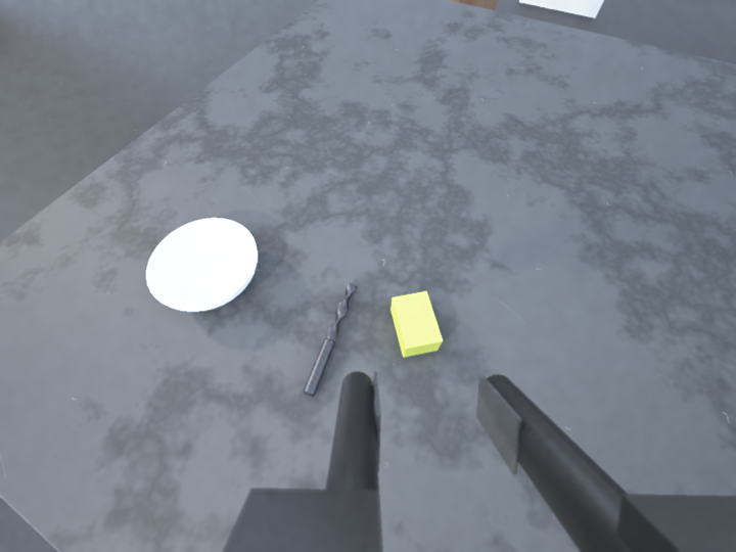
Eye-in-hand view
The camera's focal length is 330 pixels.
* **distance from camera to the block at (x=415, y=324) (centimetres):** 23.3
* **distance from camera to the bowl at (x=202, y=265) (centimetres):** 28.0
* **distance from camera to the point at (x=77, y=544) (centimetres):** 19.2
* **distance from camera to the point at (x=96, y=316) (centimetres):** 26.2
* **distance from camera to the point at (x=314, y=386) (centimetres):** 22.6
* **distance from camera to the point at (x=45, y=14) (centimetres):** 178.8
